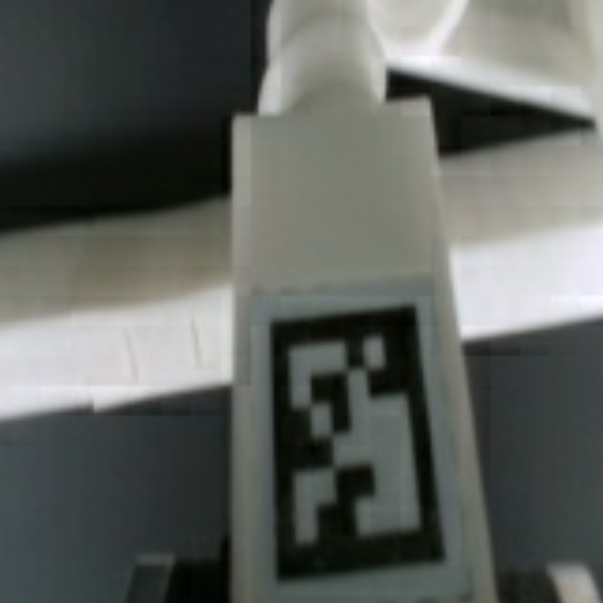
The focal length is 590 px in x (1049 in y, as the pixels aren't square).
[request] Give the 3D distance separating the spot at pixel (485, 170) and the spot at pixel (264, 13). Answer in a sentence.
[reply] The 3D distance between the spot at pixel (485, 170) and the spot at pixel (264, 13) comes to 7.6 centimetres.
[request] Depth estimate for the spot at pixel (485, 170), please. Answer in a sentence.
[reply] From the viewpoint of this photo, the spot at pixel (485, 170) is 19.0 centimetres away.
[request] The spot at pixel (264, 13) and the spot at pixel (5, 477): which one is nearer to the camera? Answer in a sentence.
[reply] Looking at the spot at pixel (264, 13) and the spot at pixel (5, 477), the camera sits closer to the spot at pixel (264, 13).
